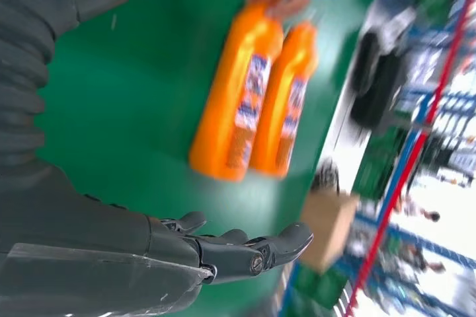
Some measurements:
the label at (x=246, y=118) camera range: 0.405 m
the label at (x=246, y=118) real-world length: 0.161 m
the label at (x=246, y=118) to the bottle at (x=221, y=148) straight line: 0.055 m
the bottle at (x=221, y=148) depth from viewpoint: 0.403 m
